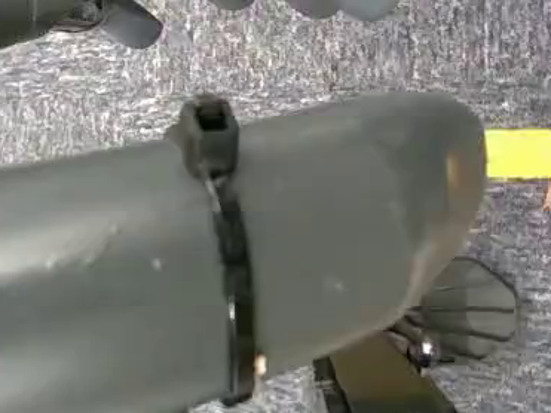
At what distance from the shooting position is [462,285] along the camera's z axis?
1.919 feet

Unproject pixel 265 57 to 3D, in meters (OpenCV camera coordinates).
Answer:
(-0.011, -0.153, 0.643)

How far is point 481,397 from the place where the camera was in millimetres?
593

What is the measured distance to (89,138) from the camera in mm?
737

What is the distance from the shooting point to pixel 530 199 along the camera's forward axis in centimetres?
55.9

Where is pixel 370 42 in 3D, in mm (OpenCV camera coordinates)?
(89, -156, 600)

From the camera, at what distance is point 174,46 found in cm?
68.2

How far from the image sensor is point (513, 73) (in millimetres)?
554

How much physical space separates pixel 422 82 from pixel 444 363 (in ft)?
0.848

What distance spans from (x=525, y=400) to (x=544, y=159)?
0.693 feet

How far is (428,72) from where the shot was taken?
0.582 metres

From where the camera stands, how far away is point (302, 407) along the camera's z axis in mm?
669

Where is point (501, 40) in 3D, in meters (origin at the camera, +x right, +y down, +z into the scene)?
(0.196, -0.145, 0.555)

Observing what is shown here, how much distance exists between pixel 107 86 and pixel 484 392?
0.506 m

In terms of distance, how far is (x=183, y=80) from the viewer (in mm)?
682
